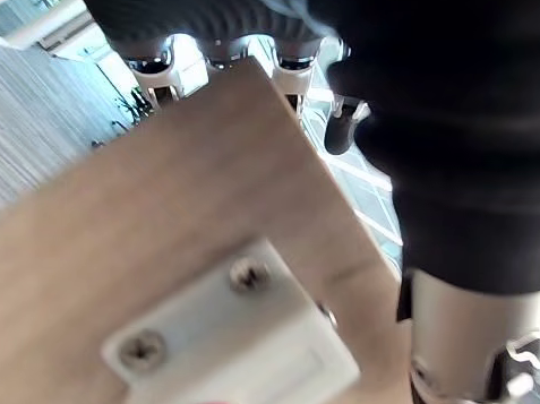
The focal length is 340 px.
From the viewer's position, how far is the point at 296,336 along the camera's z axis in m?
0.070

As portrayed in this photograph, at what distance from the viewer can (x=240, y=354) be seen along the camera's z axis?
2.59 inches

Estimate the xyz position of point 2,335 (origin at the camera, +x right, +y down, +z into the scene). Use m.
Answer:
(-0.064, 0.032, 0.083)

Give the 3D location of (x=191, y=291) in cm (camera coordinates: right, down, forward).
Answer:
(-1.9, 2.2, 8.5)

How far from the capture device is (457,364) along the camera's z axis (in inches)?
2.73

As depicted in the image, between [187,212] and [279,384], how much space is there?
4.3cm

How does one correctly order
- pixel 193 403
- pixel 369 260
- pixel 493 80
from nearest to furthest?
pixel 493 80, pixel 193 403, pixel 369 260

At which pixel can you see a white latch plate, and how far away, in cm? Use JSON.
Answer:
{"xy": [233, 364], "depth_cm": 6.4}

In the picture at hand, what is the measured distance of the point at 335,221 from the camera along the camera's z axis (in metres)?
0.084

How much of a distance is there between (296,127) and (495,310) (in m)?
0.057

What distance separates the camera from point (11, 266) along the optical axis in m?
0.072

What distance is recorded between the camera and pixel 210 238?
0.284 feet

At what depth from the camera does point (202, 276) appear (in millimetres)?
89

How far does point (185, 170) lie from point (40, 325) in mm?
51

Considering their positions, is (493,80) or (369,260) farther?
(369,260)

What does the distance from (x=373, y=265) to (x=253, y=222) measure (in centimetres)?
3.2

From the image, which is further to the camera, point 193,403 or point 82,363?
point 82,363

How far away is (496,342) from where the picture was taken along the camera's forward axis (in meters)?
0.063
